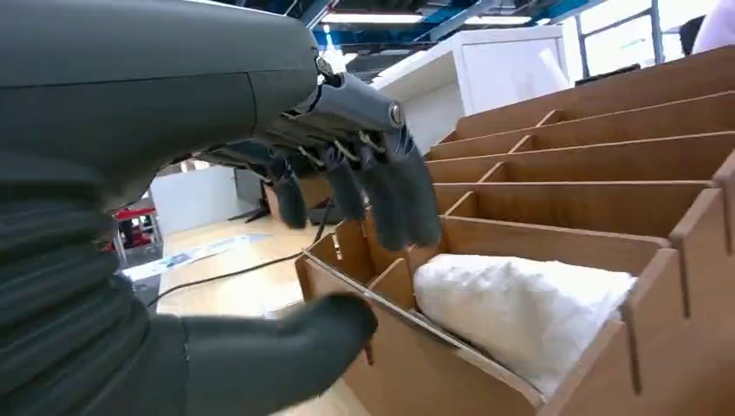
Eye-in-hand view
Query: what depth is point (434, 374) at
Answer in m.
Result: ~0.118 m
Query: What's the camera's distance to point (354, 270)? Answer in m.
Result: ~0.263 m
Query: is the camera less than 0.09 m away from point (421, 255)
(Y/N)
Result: N
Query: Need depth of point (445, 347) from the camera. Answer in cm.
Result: ~10.8 cm
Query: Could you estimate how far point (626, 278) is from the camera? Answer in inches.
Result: ~3.6 in
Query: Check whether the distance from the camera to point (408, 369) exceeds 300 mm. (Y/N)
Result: N
